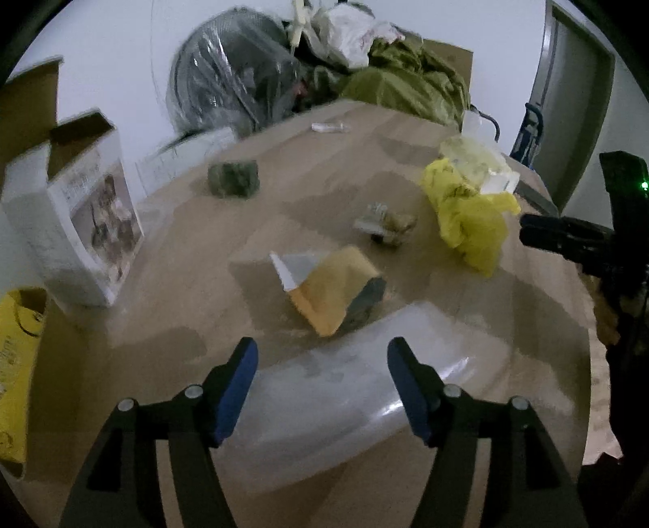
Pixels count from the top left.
Point (458, 302) from point (300, 368), distance?
Options: 14.1 cm | 44.9 cm | 30.5 cm | 20.8 cm
14.1 cm
Point (155, 121) from point (235, 156), distance?
Options: 32.6 cm | 66.7 cm
32.6 cm
Point (458, 339) from point (454, 269), distance?
Options: 7.4 cm | 5.0 cm
7.4 cm
Let me know the depth of point (300, 368).
Options: 29.3 cm | 57.1 cm | 15.1 cm
15.1 cm
Depth check: which is nearer the camera, point (155, 121) or point (478, 124)?
Options: point (155, 121) | point (478, 124)
point (478, 124)
